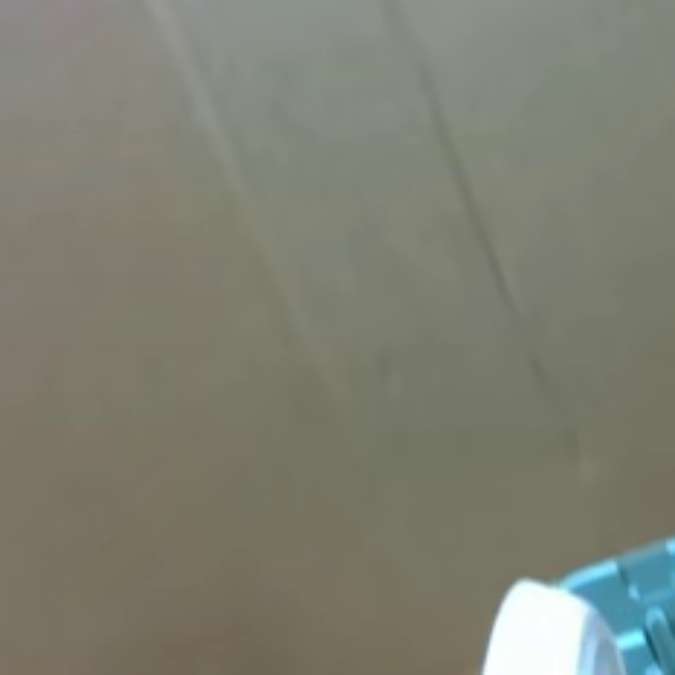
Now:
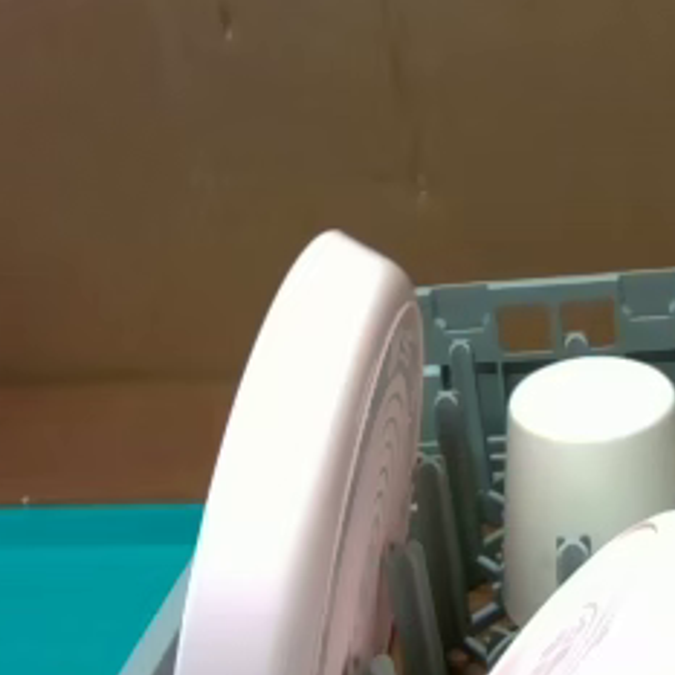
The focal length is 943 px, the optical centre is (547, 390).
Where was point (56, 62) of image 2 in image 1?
[260, 437]
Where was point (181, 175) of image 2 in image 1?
[376, 503]
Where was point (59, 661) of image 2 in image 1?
out of view
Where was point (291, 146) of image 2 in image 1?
[463, 455]
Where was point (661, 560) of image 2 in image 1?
out of view
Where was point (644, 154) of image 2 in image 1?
out of view
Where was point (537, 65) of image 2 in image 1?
[659, 329]
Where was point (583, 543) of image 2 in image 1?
out of view
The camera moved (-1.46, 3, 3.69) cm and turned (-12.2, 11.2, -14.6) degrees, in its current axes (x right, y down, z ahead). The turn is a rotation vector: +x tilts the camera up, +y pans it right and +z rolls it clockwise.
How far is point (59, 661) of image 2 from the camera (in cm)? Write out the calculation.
Match in image 1: out of view, so can't triangulate
Estimated depth ~ 39.6 cm
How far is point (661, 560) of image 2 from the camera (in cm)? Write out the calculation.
Match in image 1: out of view, so can't triangulate
Estimated depth ~ 21.3 cm
